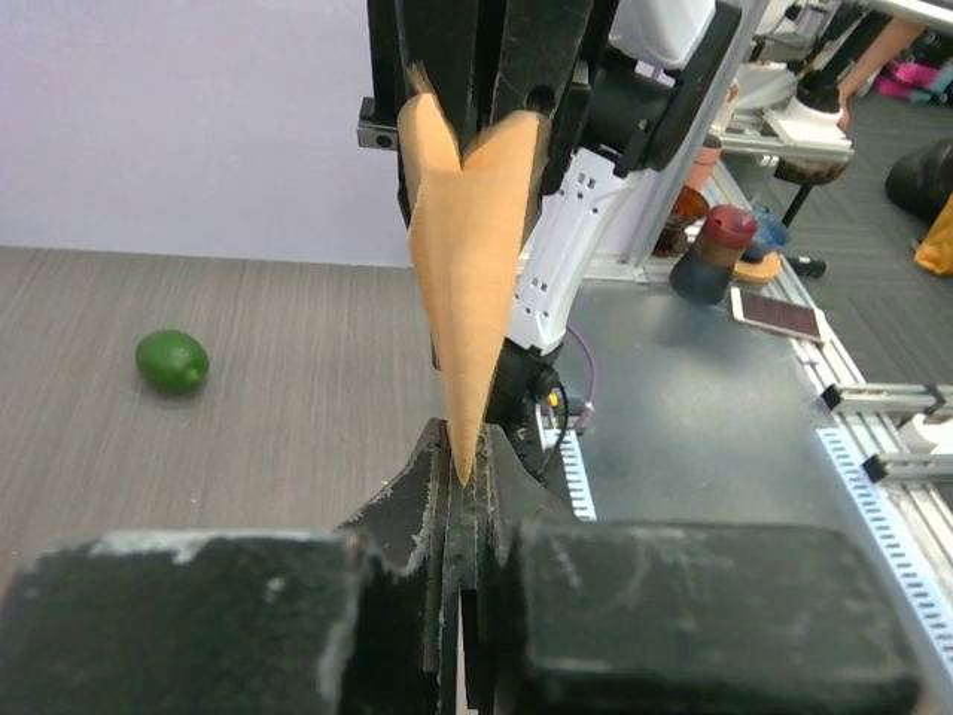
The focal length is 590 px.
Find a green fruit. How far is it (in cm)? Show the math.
Location: (170, 356)
Opposite edges: (146, 335), (197, 386)
Size in pixels = sqrt((197 - 146)^2 + (386 - 335)^2) = 72 px
Physical size: about 7.8 cm
Depth = focal length * physical size / size in pixels = 590 * 7.8 / 72 = 63.9 cm
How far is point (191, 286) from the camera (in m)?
0.774
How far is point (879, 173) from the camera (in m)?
3.221
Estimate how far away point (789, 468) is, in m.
0.727
